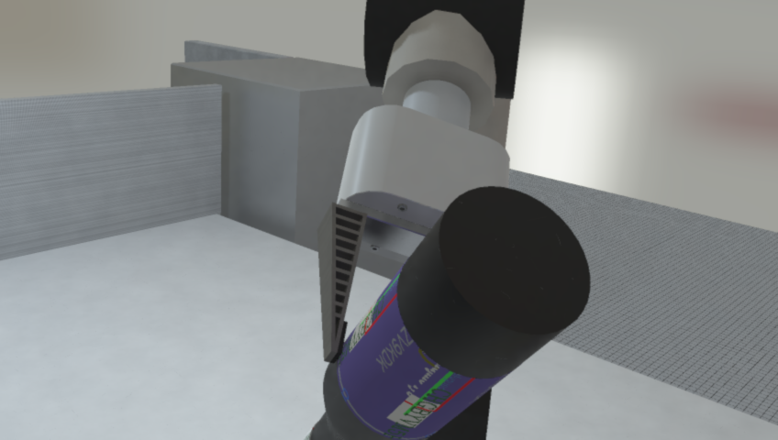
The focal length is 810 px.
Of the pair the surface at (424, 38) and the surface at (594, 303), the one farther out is the surface at (594, 303).
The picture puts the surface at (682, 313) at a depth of 3.4 m.
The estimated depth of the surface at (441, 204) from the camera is 0.4 m.
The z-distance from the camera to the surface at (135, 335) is 1.2 m.
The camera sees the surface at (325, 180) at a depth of 1.8 m.
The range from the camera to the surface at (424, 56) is 0.5 m.
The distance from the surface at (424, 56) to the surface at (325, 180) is 1.3 m.
